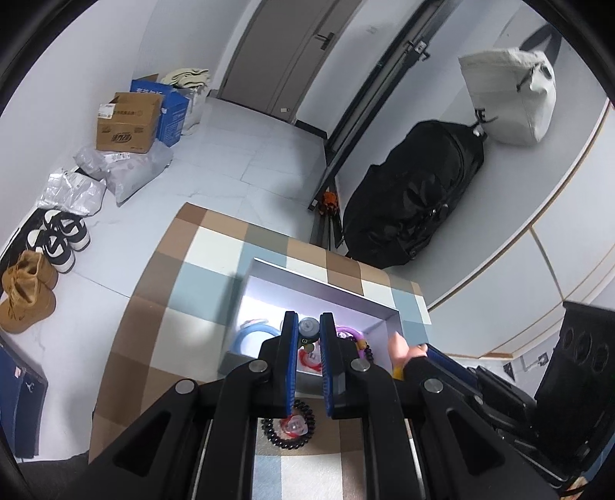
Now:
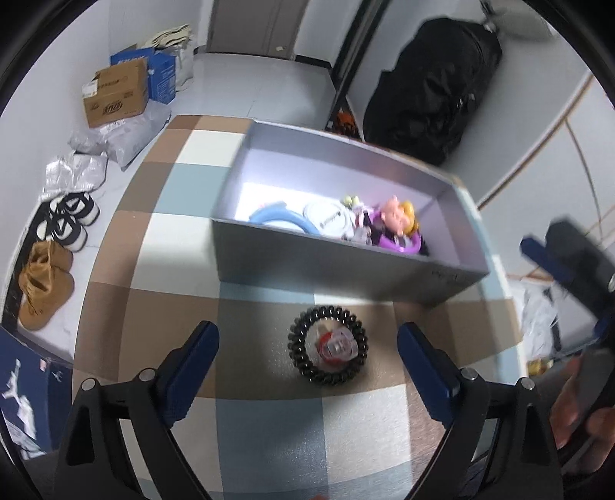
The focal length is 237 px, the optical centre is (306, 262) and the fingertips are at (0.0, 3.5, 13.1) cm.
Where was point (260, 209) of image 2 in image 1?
[250, 324]
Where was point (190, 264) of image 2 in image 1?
[195, 356]
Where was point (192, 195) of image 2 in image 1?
[197, 296]
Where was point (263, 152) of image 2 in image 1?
[259, 279]
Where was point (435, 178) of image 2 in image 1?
[387, 307]
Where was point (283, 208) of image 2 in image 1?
[265, 324]
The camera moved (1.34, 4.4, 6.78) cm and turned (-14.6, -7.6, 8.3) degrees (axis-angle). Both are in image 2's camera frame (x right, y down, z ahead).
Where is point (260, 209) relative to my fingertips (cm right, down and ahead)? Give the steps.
Same point in image 1: (250, 324)
Lens distortion: too large to triangulate
Depth by eye ≈ 16.3 cm
Right of the camera ≈ -3.3 cm
Down from the camera ≈ -3.8 cm
Offset = (right, down, depth) - fingertips = (-3.3, -3.8, 16.3) - (0.0, 3.5, 13.1) = (-3.3, -7.3, 3.2) cm
Between the fingers? no
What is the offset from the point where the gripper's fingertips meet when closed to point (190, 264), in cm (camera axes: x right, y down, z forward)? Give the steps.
Same point in image 1: (195, 356)
Lens distortion: too large to triangulate
Depth by eye ≈ 14.0 cm
Right of the camera ≈ -7.5 cm
Down from the camera ≈ 0.2 cm
Offset = (right, down, depth) - fingertips = (-7.5, 0.2, 14.0) - (0.0, 3.5, 13.1) = (-7.5, -3.3, 0.9) cm
Between the fingers? no
